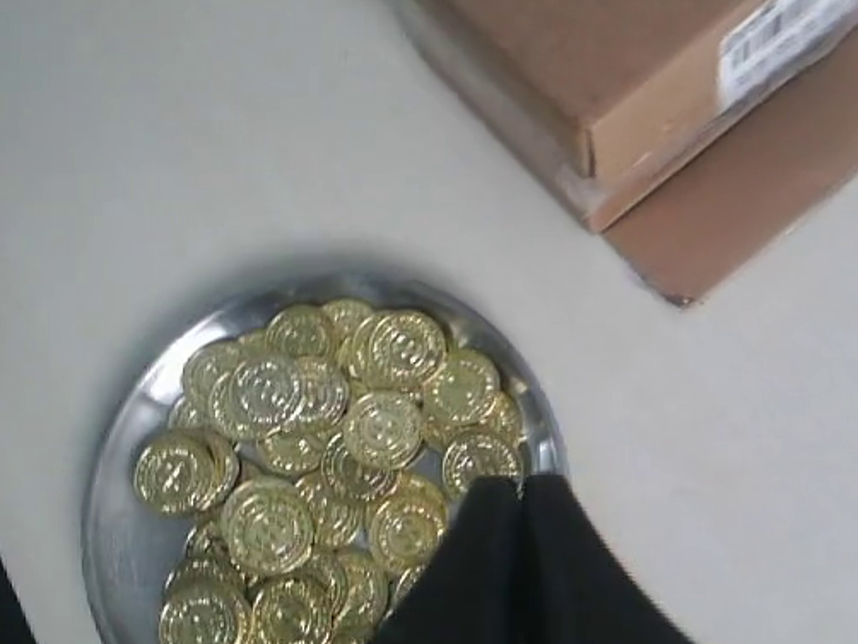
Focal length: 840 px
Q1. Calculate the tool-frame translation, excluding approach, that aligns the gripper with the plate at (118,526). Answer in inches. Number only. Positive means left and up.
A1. (6.5, -5.6)

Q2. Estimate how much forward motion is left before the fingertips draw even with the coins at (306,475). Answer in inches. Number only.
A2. 8.4

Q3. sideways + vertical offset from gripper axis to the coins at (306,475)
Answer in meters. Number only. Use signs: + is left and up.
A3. (0.086, -0.122)

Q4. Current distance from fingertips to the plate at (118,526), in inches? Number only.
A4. 11.8

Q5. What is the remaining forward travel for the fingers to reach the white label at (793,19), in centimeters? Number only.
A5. 23.3

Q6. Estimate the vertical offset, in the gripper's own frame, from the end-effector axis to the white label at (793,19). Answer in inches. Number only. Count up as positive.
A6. 2.5

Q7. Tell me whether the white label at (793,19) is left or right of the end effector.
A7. right

